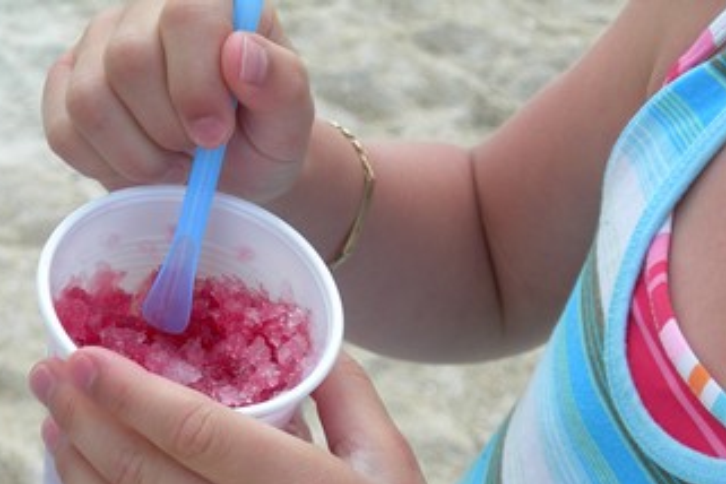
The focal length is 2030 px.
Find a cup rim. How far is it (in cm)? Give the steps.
Position in the image: (234, 206)
Edge pixels: (53, 231), (342, 333)
Size in the image = √((342 - 53)² + (333 - 231)²) = 306 px
Real size ≈ 7.0 cm
Distance from the camera = focal length × real size / size in the image = 2030 × 7.0 / 306 = 46.4 cm
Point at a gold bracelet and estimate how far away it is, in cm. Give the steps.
Position in the image: (363, 202)
Edge pixels: (335, 270), (356, 136)
Size in the image = √((356 - 335)² + (270 - 136)²) = 136 px
Real size ≈ 3.8 cm
Distance from the camera = focal length × real size / size in the image = 2030 × 3.8 / 136 = 56.7 cm
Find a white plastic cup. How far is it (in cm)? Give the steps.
Position in the image: (222, 254)
Edge pixels: (37, 277), (335, 290)
Size in the image = √((335 - 37)² + (290 - 277)²) = 298 px
Real size ≈ 7.4 cm
Distance from the camera = focal length × real size / size in the image = 2030 × 7.4 / 298 = 50.4 cm
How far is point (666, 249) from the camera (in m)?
0.47
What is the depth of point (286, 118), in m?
0.49
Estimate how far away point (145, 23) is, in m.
0.49
